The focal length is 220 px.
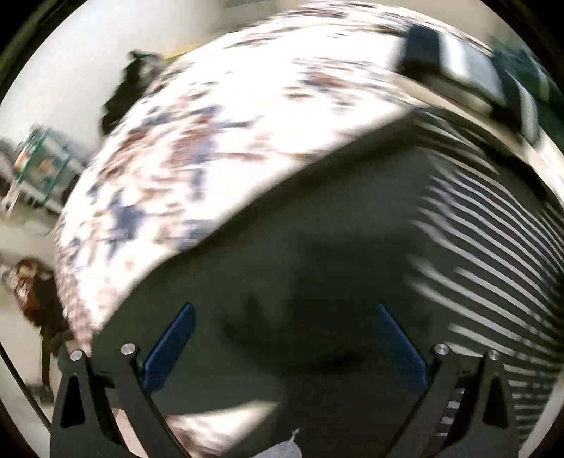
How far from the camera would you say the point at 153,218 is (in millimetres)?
215

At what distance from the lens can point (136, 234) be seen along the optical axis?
0.21 meters

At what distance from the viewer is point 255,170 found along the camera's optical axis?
0.695 feet

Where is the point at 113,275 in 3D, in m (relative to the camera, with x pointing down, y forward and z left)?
(0.044, 0.200, 0.203)

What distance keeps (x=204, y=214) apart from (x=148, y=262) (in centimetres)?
8.1

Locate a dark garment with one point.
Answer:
[282,246]

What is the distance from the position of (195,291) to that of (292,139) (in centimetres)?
18.2

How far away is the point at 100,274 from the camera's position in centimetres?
20.6

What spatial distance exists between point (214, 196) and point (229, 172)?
31mm

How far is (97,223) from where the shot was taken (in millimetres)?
240

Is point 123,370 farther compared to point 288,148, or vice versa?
point 288,148

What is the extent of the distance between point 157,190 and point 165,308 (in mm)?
146

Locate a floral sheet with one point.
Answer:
(211, 123)

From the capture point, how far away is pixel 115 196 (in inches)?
9.81

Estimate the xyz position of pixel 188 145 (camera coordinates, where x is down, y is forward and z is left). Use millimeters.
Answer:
(-123, 248, 122)

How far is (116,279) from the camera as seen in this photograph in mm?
197

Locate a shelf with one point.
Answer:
(39,165)

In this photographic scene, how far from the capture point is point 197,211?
20.5 cm

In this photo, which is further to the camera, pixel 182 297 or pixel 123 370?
pixel 182 297

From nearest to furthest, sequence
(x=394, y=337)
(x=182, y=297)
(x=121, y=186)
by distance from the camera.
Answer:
(x=394, y=337), (x=182, y=297), (x=121, y=186)
